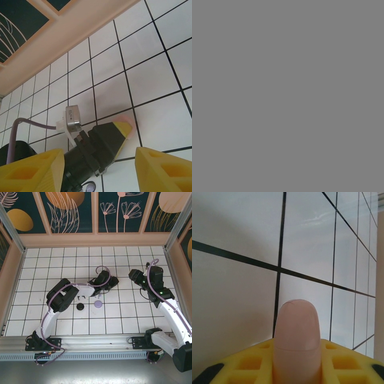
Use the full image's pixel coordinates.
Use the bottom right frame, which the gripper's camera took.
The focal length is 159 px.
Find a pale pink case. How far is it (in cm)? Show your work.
Position in the image: (296, 323)
Edge pixels: (274, 341), (320, 341)
Span in pixels = 320 − 274 = 46 px
True span ≈ 1.9 cm
Depth = focal length × true span ÷ span in pixels = 159 × 1.9 ÷ 46 = 6.6 cm
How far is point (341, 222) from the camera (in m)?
0.222
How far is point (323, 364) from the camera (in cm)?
6.2
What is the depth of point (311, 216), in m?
0.156
